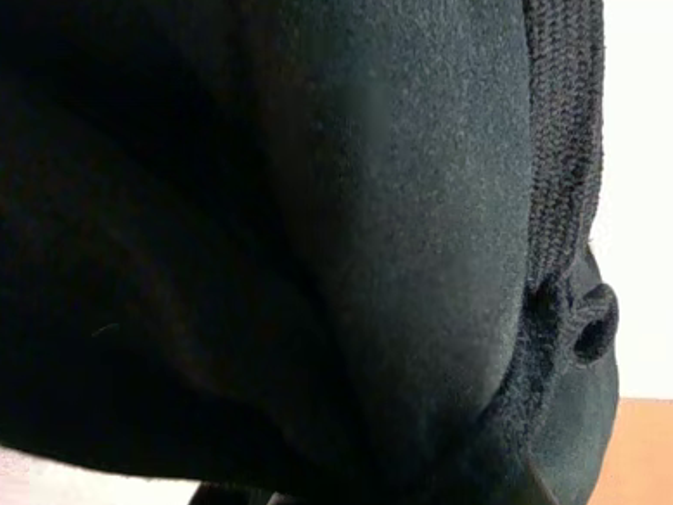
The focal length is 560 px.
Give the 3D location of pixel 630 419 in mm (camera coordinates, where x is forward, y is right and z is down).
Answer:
(935, 511, 291)

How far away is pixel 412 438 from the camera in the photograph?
6.9 centimetres

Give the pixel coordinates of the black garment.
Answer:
(270, 182)

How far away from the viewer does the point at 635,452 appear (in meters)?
0.915

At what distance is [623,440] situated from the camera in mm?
930

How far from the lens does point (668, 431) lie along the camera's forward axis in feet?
2.959

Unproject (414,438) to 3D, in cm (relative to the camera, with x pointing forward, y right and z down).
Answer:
(6.9, 1.0, 2.3)

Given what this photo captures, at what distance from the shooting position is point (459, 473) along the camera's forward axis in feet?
0.224

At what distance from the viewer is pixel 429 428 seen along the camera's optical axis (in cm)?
7.0

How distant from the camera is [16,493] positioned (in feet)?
0.965

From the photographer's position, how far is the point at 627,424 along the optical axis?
935mm
